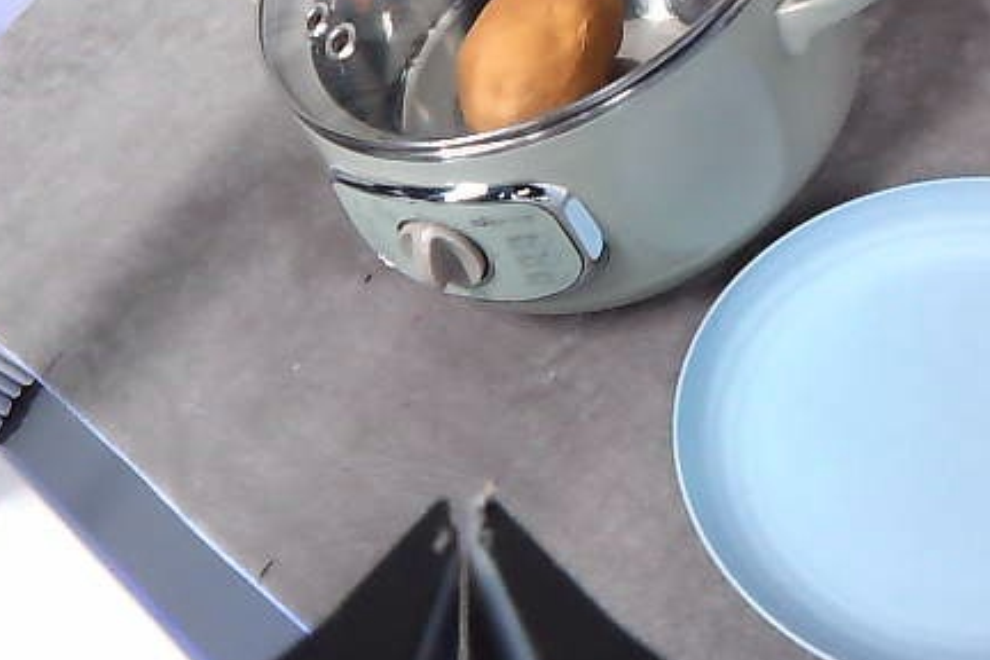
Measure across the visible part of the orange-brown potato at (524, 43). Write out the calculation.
Actual span ~ 7.9 cm
Edges: (458, 66), (625, 10)
Apparent span = sqrt((625 - 458)**2 + (66 - 10)**2) = 176 px
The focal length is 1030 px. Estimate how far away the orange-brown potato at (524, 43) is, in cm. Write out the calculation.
Depth = focal length * actual span / apparent span = 1030 * 7.9 / 176 = 46.2 cm
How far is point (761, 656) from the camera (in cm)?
37.8
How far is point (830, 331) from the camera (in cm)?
42.2
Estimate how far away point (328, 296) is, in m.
0.554
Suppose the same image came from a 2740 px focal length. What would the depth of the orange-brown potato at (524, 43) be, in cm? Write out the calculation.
Depth = focal length * actual span / apparent span = 2740 * 7.9 / 176 = 123.0 cm
